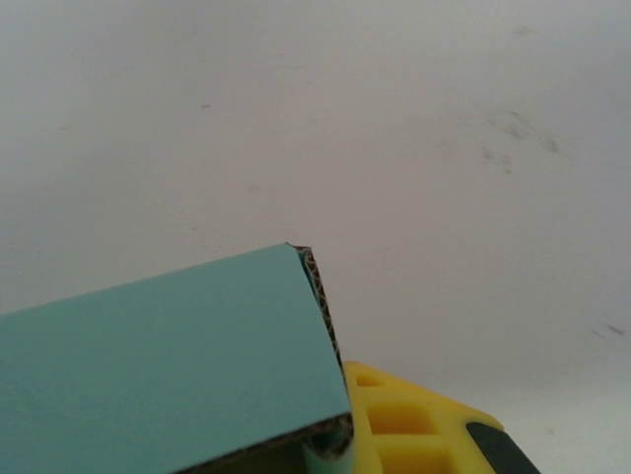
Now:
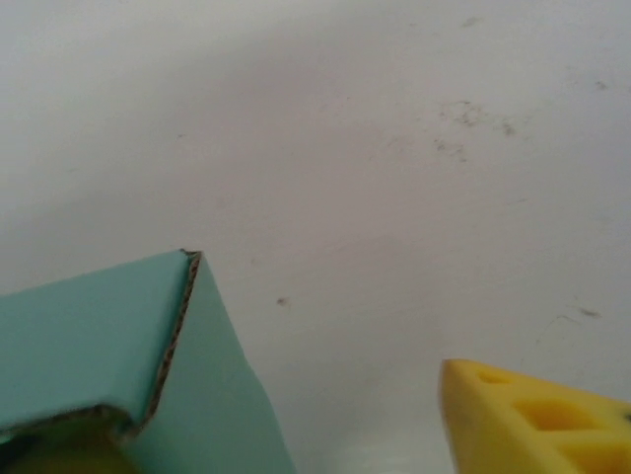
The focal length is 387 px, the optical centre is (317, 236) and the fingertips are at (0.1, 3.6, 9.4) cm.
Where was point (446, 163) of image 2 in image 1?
[491, 173]
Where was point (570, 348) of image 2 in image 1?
[595, 362]
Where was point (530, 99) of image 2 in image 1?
[576, 119]
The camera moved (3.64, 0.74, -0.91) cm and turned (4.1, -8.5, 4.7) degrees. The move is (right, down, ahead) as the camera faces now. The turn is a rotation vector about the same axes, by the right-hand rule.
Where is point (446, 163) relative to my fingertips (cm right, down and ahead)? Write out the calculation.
Match in image 1: (491, 173)
Lens distortion: small
With the camera's turn undone = (491, 173) rotated by (-4.1, 8.5, -4.7) degrees = (558, 180)
Disparity in x = 558 − 446 = 112 px
Pixels from centre = 558 − 317 = 241 px
Depth = (focal length × move right − pixels from centre × move ahead) ÷ disparity = (387 × 3.64 − 241 × (-0.91)) ÷ 112 = (1408.68 − (-219.31)) ÷ 112 = 1627.99 ÷ 112 = 14.5 cm
Right of the camera = (x − centre x) × depth ÷ focal length = (446 − 317) × 14.5 ÷ 387 = 4.8 cm
Down from the camera = (y − centre y) × depth ÷ focal length = (163 − 236) × 14.5 ÷ 387 = -2.7 cm
From the fingertips = (right, down, depth) − fingertips = (4.8, -2.7, 14.5) − (0.1, 3.6, 9.4) = (4.7, -6.3, 5.1) cm
Between the fingers? no
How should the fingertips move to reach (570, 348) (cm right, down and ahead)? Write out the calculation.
Match in image 1: (595, 362)
Lens distortion: small
With the camera's turn undone = (595, 362) rotated by (-4.1, 8.5, -4.7) degrees = (716, 383)
Disparity in x = 716 − 570 = 146 px
Pixels from centre = 716 − 317 = 399 px
Depth = (focal length × move right − pixels from centre × move ahead) ÷ disparity = (387 × 3.64 − 399 × (-0.91)) ÷ 146 = (1408.68 − (-363.09)) ÷ 146 = 1771.77 ÷ 146 = 12.1 cm
Right of the camera = (x − centre x) × depth ÷ focal length = (570 − 317) × 12.1 ÷ 387 = 7.9 cm
Down from the camera = (y − centre y) × depth ÷ focal length = (348 − 236) × 12.1 ÷ 387 = 3.5 cm
From the fingertips = (right, down, depth) − fingertips = (7.9, 3.5, 12.1) − (0.1, 3.6, 9.4) = (7.8, -0.1, 2.7) cm
Between the fingers? no
